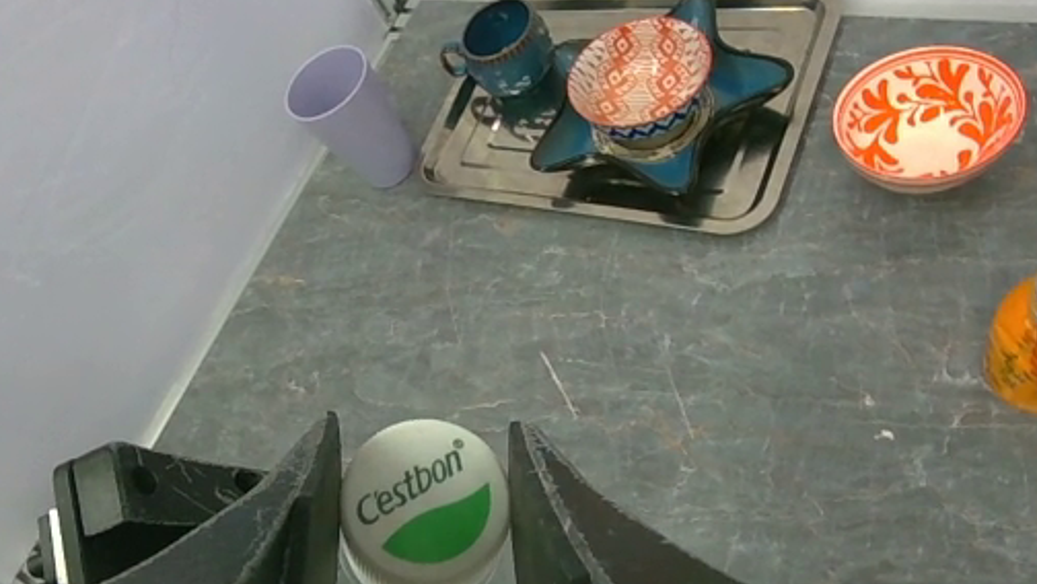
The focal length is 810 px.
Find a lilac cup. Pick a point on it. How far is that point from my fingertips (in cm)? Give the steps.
Where the fingertips would meet: pixel (428, 440), depth ≈ 14.9 cm
Lilac cup: pixel (350, 116), depth ≈ 72.9 cm
Ahead = object depth − fingertip depth = 72.9 − 14.9 = 58.0 cm
Right of the fingertips ≈ -7.8 cm
Down from the fingertips ≈ -21.3 cm
Distance = √(ahead² + right² + down²) = √(58.0² + (-7.8)² + (-21.3)²) = 62.3 cm
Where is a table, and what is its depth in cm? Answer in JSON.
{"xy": [710, 369], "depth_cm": 58.9}
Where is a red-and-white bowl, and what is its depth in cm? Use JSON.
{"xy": [931, 116], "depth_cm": 58.1}
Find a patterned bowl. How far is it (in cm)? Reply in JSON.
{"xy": [642, 70], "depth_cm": 70.0}
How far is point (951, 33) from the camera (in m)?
0.63
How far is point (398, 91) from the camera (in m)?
0.89
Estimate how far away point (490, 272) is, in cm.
71.7
